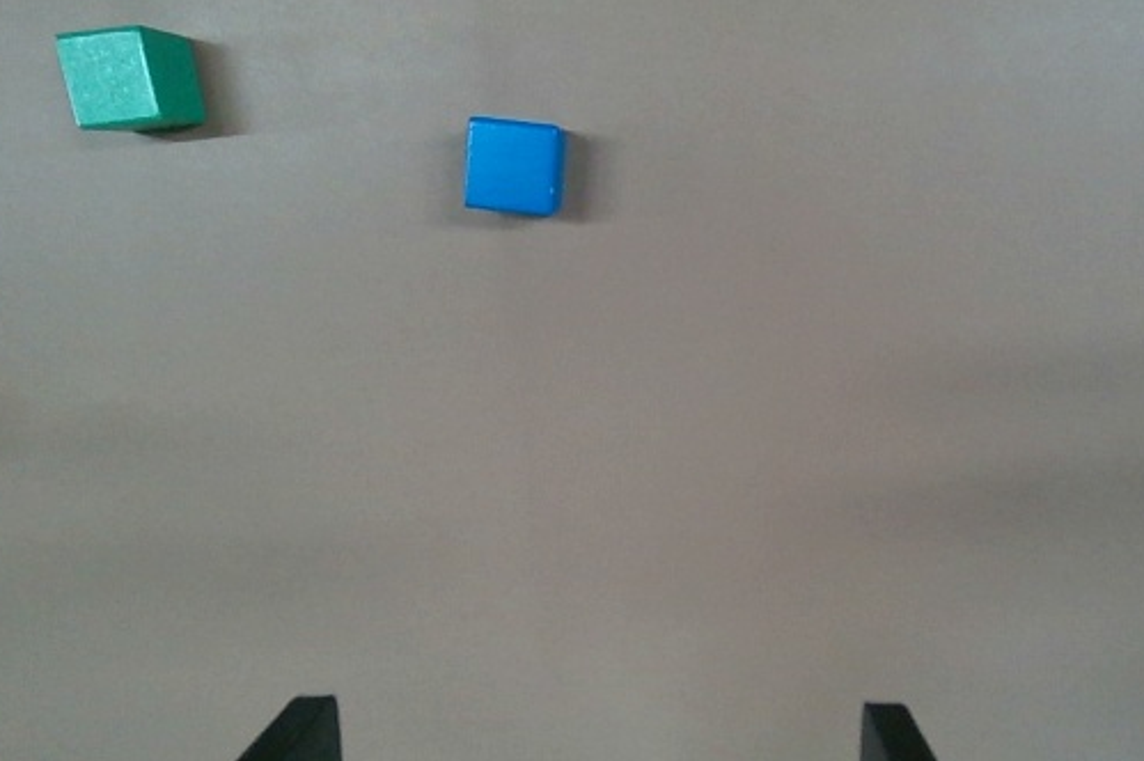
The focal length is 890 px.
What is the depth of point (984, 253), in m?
0.544
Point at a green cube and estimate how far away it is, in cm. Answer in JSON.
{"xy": [129, 76], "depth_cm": 48.0}
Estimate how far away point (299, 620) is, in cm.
61.5
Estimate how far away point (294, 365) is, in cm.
57.0
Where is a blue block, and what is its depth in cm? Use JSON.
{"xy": [516, 157], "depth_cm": 48.9}
